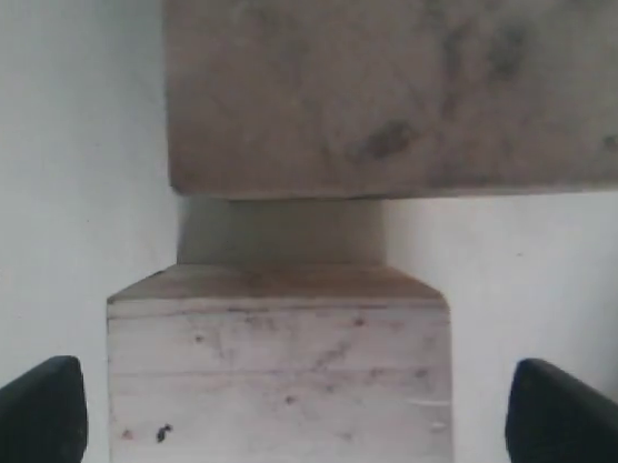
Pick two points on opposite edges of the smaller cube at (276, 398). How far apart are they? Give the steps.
True size ≈ 5.5 cm
Opposite edges: (109, 398), (450, 398)
Apparent size = 450 − 109 = 341 px
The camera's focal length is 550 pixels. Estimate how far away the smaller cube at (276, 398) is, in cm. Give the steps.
Depth = focal length × true size ÷ apparent size = 550 × 5.5 ÷ 341 = 8.9 cm
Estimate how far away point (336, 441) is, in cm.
8.9
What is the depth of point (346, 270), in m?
0.14
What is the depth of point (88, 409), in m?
0.15
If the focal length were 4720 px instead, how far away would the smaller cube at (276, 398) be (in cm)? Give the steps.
Depth = focal length × true size ÷ apparent size = 4720 × 5.5 ÷ 341 = 76.1 cm
